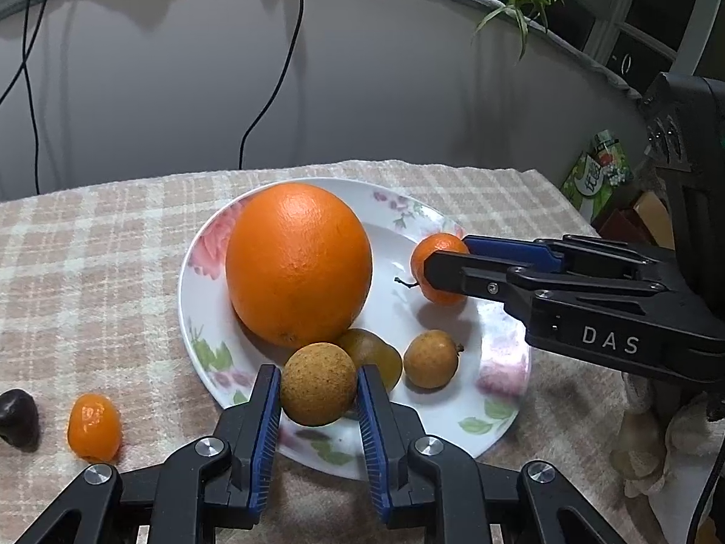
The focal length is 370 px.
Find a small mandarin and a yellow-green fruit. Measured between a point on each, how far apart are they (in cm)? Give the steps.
Small mandarin: pixel (441, 243), depth: about 18.2 cm
Yellow-green fruit: pixel (378, 354), depth: about 15.2 cm
Offset across the image: about 6.2 cm
Depth offset = 18.2 - 15.2 = 3.0 cm
Total distance = sqrt(offset across the image^2 + depth offset^2) = sqrt(6.2^2 + 3.0^2) = 6.9 cm
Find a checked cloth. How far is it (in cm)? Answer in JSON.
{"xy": [23, 272], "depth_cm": 17.2}
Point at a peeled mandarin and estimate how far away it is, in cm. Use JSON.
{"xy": [94, 427], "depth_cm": 11.8}
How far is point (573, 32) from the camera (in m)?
1.16
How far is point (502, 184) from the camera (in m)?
0.37
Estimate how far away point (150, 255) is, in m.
0.20
